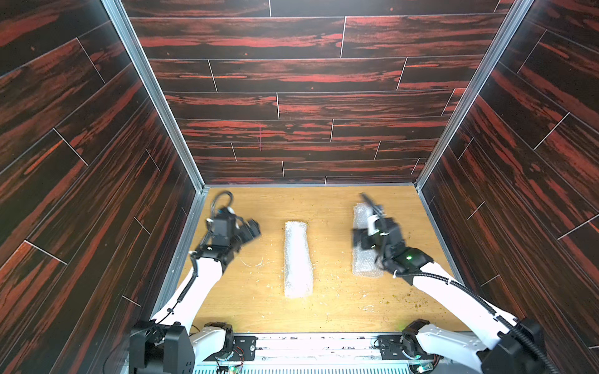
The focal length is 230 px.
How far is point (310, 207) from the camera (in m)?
1.14
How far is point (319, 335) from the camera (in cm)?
78.6
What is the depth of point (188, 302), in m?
0.46
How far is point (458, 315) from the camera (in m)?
0.48
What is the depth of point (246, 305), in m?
0.84
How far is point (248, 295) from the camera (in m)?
0.87
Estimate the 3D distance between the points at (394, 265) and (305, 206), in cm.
61.9
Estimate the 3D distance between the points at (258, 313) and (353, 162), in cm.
79.9
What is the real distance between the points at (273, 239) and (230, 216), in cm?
38.6
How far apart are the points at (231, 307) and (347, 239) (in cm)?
54.5
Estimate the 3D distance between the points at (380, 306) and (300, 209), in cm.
54.1
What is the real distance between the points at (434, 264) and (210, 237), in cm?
57.9
